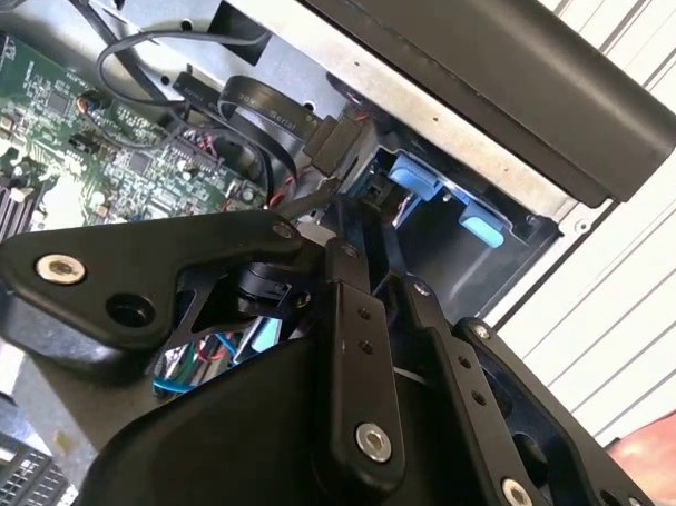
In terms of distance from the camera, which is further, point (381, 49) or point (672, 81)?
point (672, 81)

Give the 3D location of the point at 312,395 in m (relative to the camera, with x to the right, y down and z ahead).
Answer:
(-0.005, 0.025, 0.078)

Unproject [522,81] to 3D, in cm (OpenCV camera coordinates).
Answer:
(5.4, -5.0, 12.6)

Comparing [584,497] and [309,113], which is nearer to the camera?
[584,497]

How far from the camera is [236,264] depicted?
0.099 metres

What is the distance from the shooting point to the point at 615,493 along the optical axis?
80 millimetres

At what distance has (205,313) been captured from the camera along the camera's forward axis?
0.340 feet

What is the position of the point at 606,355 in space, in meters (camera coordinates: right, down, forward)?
(0.213, 0.081, 0.345)

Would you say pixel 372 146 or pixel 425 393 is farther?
pixel 372 146

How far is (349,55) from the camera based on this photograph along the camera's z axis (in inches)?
4.92

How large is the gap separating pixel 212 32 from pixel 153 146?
12.2 centimetres

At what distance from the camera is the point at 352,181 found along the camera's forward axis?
0.515 ft

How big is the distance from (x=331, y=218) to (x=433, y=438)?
84 mm

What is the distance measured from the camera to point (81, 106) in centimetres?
27.6

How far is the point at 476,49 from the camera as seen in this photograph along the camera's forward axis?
0.403 feet

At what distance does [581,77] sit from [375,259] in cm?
8.2

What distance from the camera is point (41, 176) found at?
1.001 feet

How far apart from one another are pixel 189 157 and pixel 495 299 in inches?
8.71

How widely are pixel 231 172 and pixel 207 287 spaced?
0.217m

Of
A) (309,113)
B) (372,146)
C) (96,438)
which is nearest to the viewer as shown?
(96,438)

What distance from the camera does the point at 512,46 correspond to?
12.3 cm

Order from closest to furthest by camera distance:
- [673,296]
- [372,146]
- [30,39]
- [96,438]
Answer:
[96,438], [372,146], [30,39], [673,296]

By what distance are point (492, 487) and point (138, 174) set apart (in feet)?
0.977
